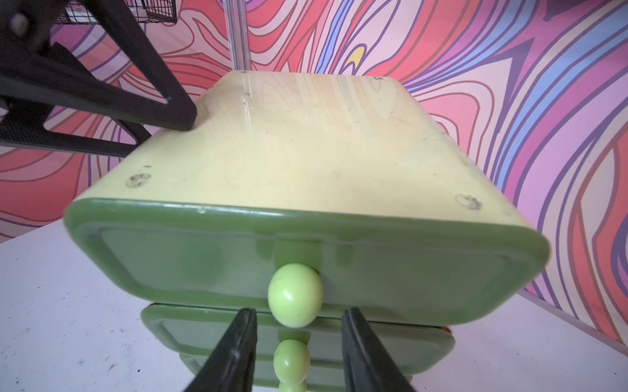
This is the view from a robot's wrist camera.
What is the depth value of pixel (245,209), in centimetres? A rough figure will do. approximately 8 centimetres
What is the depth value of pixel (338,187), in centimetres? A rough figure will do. approximately 9 centimetres
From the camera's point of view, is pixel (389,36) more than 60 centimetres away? no
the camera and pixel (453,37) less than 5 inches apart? no
